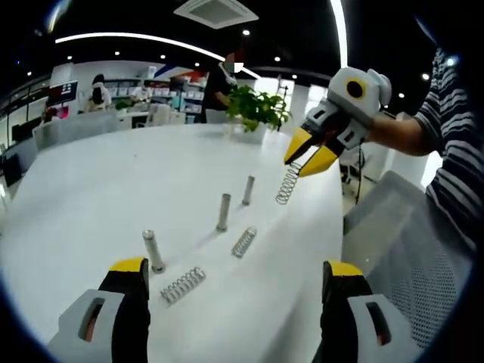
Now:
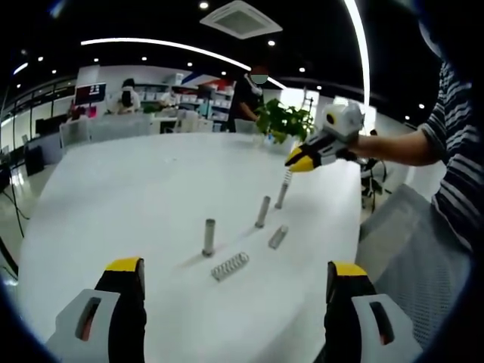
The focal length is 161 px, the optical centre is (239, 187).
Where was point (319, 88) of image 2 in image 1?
[294, 77]
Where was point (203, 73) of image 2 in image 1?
[176, 65]
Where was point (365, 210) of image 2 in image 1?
[346, 198]
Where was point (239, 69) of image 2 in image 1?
[213, 60]
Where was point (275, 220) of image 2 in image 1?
[243, 219]
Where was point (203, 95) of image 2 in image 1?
[175, 88]
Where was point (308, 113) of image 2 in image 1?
[281, 100]
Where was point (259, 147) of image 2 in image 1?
[230, 137]
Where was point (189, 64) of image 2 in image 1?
[162, 57]
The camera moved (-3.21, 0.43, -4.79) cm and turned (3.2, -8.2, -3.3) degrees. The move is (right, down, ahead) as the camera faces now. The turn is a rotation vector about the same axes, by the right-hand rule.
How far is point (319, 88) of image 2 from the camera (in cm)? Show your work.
In image 1: (294, 77)
Lens distortion: too large to triangulate
Estimated depth: about 391.3 cm
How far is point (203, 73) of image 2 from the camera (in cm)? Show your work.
In image 1: (176, 65)
Lens distortion: too large to triangulate
Estimated depth: about 418.9 cm
